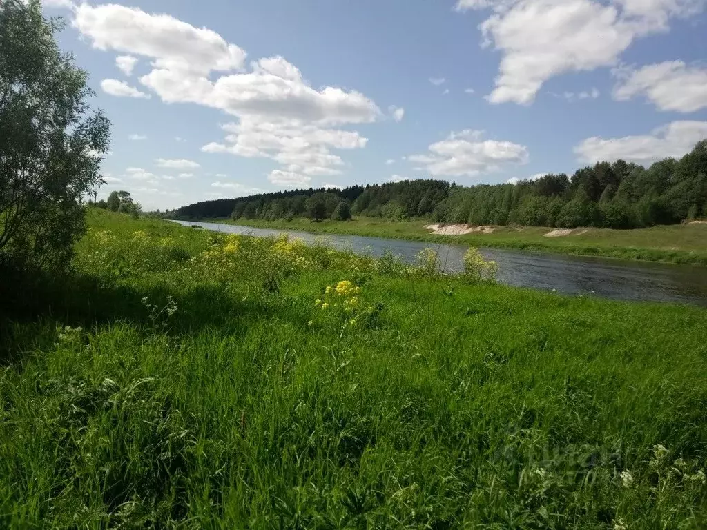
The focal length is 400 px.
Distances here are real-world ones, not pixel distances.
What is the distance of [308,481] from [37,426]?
187 cm

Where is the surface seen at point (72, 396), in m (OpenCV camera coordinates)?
(-2.09, 0.98, 2.94)

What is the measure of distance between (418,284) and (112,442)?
8298 millimetres

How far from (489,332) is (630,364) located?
181 centimetres

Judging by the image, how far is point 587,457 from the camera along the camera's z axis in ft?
9.35

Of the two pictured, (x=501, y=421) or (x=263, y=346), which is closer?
(x=501, y=421)

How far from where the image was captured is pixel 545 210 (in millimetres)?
78625

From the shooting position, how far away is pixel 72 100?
6426 mm

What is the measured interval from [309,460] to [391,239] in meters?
59.0

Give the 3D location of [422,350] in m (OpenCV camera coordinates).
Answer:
(0.86, 1.05, 4.88)

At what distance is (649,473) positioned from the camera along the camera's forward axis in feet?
9.76

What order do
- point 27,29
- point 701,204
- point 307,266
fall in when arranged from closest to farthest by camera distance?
point 27,29 → point 307,266 → point 701,204

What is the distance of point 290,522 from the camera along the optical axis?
6.76ft

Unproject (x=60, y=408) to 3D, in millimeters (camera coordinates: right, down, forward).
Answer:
(-2123, 1038, 2867)

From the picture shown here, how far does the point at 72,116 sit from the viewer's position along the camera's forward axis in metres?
6.47

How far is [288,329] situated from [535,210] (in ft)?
273

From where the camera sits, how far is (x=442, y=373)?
4207 millimetres

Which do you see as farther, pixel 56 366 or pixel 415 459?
pixel 56 366

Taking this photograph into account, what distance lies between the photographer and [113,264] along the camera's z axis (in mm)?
9258

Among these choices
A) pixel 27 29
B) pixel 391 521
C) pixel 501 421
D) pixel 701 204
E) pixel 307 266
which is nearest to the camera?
pixel 391 521

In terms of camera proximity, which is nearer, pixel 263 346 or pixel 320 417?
pixel 320 417

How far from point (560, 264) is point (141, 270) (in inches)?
1275

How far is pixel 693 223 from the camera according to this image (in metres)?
58.0
